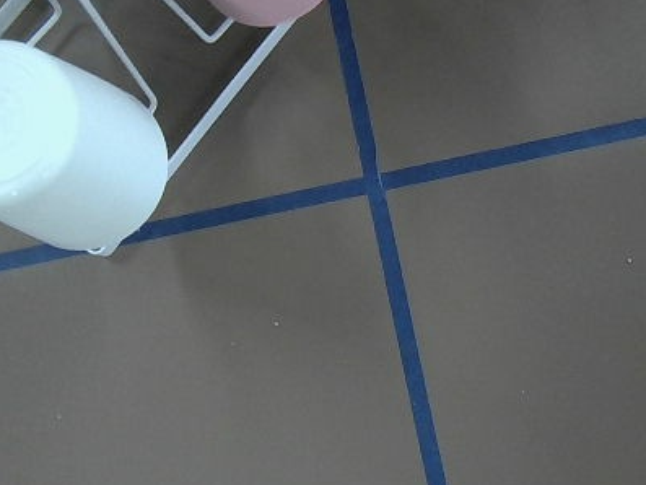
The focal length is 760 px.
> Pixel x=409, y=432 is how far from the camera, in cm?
The camera is 39.9 centimetres from pixel x=409, y=432.
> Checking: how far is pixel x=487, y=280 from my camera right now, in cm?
40.3 centimetres, roughly.
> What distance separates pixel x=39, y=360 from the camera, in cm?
It's roughly 41.8 centimetres from the lens.
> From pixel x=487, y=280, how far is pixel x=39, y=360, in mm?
The distance is about 246 millimetres.
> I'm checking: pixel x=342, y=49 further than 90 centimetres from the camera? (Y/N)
N
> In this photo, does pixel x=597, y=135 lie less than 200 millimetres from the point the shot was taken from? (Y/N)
N
